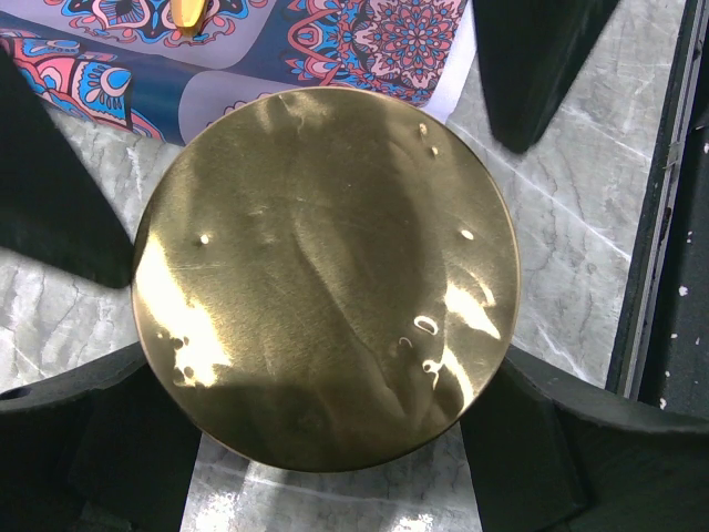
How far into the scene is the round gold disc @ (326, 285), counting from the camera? Somewhere near 3.4 in.
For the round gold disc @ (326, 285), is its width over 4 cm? Yes
